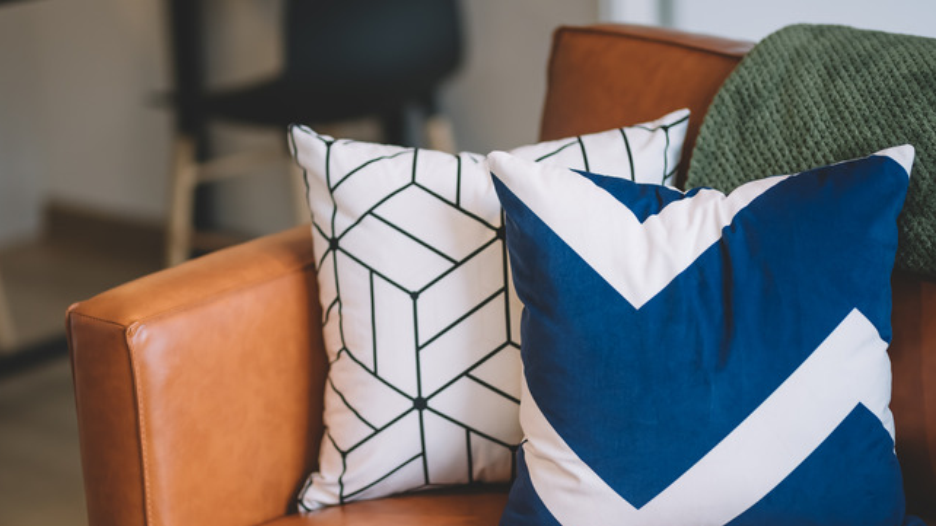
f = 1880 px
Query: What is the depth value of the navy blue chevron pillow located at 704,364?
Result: roughly 201cm
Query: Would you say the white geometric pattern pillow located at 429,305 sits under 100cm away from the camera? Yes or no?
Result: no
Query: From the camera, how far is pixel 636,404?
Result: roughly 201cm
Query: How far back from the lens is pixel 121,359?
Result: roughly 215cm
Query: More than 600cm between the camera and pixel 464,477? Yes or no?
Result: no
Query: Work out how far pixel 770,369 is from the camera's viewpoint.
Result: roughly 201cm
